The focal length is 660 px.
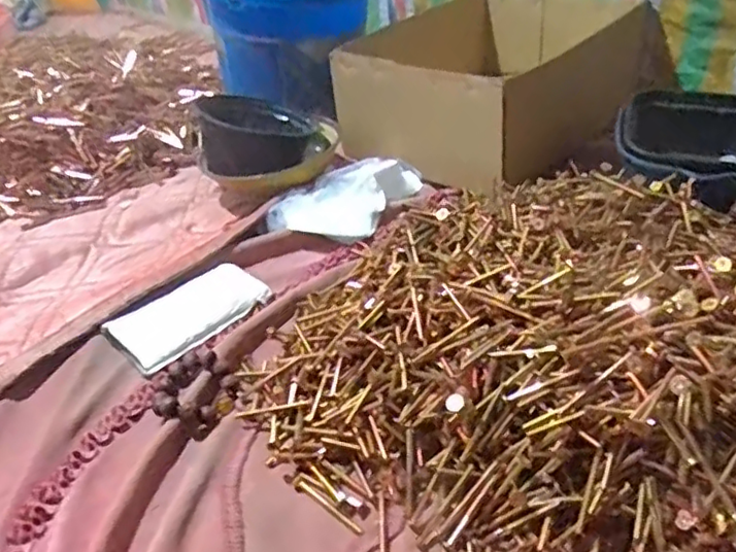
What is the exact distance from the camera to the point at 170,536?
49.3 cm

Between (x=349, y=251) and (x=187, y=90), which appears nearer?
(x=349, y=251)

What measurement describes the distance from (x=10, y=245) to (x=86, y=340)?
24.2 centimetres

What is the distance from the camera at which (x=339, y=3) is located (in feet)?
3.397

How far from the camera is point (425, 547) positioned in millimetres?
482

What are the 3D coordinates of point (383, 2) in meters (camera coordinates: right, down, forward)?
(0.032, -0.547, 1.316)

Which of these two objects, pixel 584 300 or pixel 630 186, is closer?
pixel 584 300

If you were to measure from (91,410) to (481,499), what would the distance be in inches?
14.27

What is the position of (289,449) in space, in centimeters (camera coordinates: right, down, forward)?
(-6.5, 14.4, 54.6)

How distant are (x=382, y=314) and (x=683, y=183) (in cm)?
36.7

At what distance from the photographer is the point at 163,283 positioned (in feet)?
2.358

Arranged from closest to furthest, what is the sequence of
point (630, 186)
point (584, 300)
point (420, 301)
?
point (584, 300)
point (420, 301)
point (630, 186)

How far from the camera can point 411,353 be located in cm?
56.3

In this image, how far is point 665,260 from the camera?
63.7 centimetres

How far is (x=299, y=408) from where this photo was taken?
57.9 cm

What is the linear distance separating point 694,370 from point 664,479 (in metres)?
0.076

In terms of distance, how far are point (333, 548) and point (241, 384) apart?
0.611 ft

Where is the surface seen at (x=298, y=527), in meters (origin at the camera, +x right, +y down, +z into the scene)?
(-0.054, 0.194, 0.507)

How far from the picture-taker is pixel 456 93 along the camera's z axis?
0.799 meters

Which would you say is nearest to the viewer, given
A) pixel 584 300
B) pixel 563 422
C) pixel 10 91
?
pixel 563 422

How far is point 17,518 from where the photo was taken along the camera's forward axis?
51.4cm

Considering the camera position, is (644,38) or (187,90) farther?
(187,90)

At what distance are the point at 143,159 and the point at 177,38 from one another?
0.738 meters
